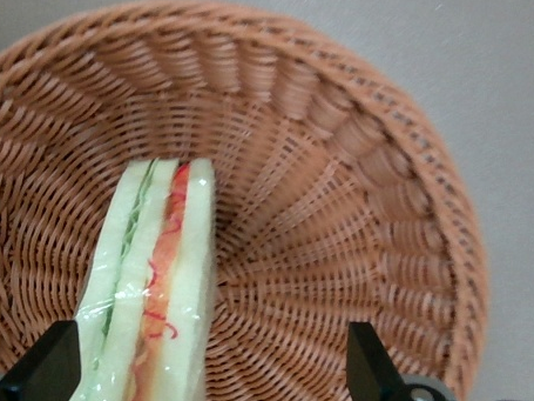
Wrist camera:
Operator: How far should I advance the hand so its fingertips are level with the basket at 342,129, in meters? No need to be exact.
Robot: 0.08 meters
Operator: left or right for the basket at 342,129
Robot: right
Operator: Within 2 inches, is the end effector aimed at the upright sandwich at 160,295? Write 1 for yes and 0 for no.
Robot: 1
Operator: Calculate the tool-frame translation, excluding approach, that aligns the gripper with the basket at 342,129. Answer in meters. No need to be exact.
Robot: right by 0.06 meters; up by 0.07 meters
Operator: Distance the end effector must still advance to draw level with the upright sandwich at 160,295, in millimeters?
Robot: 25 millimeters
